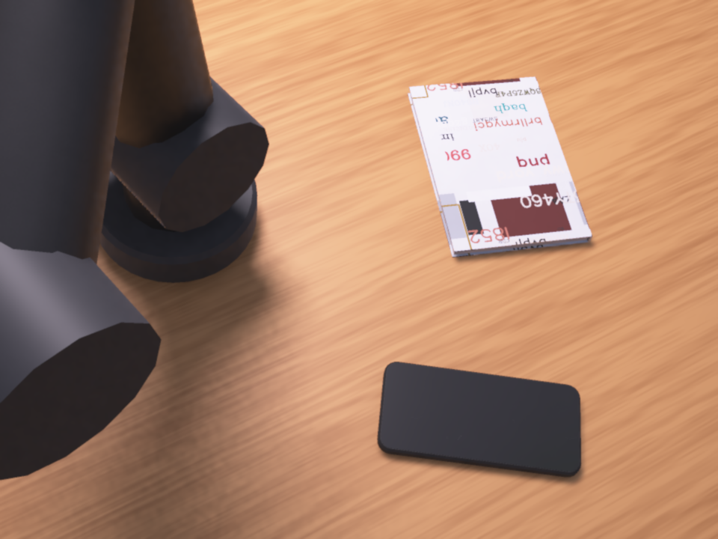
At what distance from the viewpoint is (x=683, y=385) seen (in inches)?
31.50

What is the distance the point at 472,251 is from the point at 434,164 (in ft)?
0.285

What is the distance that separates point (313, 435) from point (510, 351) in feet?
0.556

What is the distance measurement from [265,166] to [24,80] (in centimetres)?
41.8

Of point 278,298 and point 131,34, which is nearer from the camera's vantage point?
point 131,34

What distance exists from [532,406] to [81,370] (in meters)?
0.411

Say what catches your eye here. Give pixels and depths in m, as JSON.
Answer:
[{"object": "book", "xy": [496, 167], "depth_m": 0.881}]

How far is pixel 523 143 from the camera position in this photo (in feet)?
2.944

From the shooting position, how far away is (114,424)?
738 millimetres

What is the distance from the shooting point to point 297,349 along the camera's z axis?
30.82 inches

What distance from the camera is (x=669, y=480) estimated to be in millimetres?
757

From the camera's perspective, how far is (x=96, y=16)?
0.474 meters

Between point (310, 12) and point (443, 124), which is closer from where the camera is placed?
point (443, 124)

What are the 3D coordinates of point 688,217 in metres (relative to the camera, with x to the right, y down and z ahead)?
(0.284, -0.045, 0.885)

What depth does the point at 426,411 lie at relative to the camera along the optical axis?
0.758 m

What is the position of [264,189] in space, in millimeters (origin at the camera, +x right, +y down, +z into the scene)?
(-79, -66, 857)

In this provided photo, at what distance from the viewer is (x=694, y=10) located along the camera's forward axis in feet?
3.346

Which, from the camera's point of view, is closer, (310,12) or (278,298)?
(278,298)
